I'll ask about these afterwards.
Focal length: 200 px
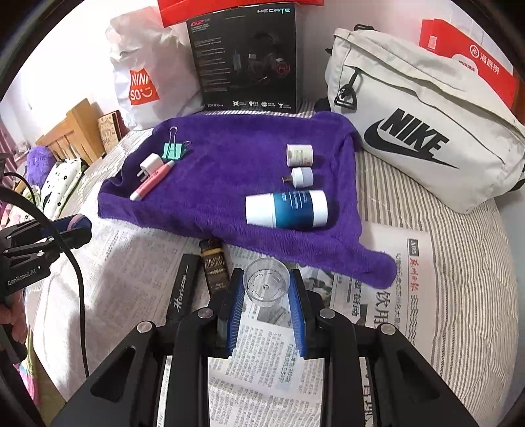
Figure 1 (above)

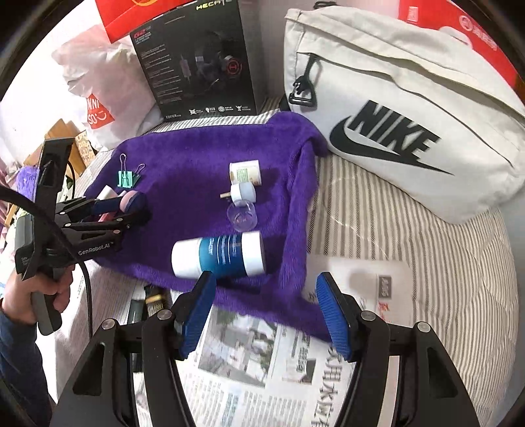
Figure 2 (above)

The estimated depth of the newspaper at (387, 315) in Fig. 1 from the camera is 14.8cm.
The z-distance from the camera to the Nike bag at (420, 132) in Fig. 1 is 18.4cm.
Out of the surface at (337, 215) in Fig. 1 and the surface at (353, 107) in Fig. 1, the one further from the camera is the surface at (353, 107) in Fig. 1.
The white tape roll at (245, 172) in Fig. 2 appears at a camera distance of 20.4cm.
